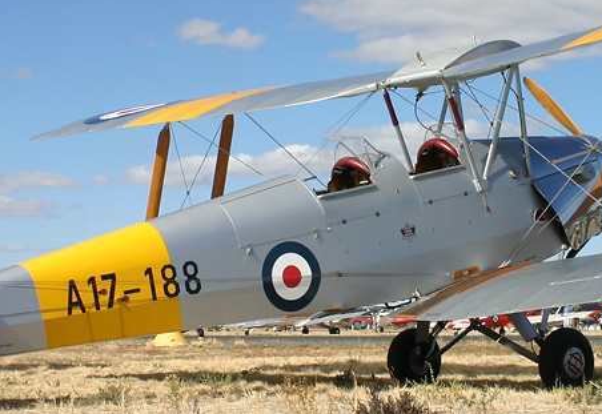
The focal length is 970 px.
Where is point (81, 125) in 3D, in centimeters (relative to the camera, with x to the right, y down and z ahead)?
(-336, -125, 1510)

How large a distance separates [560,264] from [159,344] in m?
18.4

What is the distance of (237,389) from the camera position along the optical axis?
11.6 m

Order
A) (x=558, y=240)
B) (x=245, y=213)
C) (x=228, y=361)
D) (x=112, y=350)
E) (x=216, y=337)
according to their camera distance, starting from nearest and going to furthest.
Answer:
1. (x=245, y=213)
2. (x=558, y=240)
3. (x=228, y=361)
4. (x=112, y=350)
5. (x=216, y=337)

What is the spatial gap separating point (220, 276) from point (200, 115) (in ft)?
10.9

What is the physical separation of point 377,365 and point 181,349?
10068 millimetres

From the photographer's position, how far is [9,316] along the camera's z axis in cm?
1009

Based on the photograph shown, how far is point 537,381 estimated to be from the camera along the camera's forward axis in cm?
1271

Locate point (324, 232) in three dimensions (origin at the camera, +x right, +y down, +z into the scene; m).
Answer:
(0.28, 0.30, 11.43)

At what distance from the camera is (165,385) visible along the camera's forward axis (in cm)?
1244

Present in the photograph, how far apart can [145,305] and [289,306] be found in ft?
5.63

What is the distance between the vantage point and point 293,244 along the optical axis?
36.9 ft

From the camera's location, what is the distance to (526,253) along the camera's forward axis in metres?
12.9

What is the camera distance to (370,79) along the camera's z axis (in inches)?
498

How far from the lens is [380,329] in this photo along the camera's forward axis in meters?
47.4

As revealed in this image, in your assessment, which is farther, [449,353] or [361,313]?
[449,353]

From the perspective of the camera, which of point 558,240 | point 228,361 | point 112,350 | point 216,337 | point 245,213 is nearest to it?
point 245,213

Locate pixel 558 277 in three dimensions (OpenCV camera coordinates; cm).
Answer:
(304, 83, 1137)

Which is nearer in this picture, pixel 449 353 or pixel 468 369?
pixel 468 369

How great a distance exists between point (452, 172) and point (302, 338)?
76.2 ft

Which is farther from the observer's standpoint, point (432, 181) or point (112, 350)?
point (112, 350)

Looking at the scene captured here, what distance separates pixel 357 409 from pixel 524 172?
6.94 meters

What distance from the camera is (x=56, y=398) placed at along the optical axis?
1081 centimetres
